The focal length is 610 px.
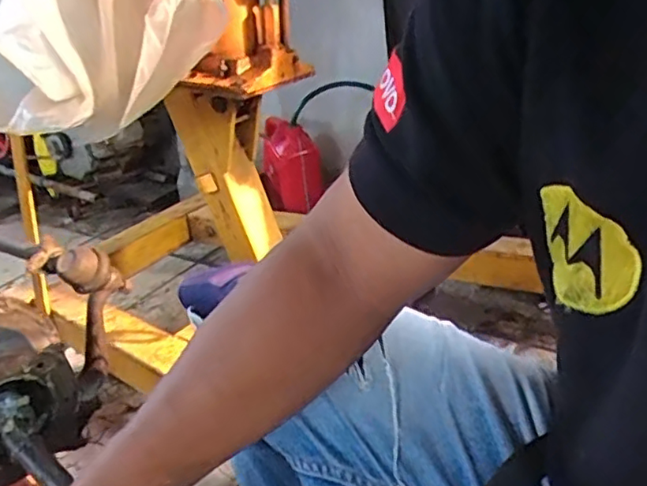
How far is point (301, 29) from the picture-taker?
4.484ft

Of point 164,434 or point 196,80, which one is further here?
point 196,80

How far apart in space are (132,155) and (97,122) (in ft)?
3.423

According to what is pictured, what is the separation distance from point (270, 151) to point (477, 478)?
1.236 m

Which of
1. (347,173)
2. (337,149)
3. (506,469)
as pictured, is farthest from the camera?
(337,149)

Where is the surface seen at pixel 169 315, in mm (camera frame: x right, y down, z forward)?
(-341, 160, 1343)

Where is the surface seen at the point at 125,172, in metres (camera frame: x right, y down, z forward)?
(-0.594, -0.211, 1.816)

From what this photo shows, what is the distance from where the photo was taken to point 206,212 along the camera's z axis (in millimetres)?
1408

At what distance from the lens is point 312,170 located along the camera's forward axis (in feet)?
5.231

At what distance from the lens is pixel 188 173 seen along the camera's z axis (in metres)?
1.669

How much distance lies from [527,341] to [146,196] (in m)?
1.291

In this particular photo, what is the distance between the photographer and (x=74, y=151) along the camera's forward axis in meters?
1.700

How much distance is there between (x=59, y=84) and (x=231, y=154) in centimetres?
32.0

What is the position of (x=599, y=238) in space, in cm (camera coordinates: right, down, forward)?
(10.4, -0.2, 22.8)

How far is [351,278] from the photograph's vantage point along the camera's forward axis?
0.354m

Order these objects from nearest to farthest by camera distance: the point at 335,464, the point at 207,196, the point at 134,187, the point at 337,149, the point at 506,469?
the point at 506,469
the point at 335,464
the point at 207,196
the point at 337,149
the point at 134,187

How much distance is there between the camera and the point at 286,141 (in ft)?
4.940

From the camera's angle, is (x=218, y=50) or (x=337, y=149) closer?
(x=218, y=50)

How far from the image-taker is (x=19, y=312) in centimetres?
63.8

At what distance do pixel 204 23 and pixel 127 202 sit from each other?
1.287m

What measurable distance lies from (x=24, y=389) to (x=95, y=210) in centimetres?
129.0

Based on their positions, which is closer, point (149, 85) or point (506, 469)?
point (506, 469)

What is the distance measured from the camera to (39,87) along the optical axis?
671 mm
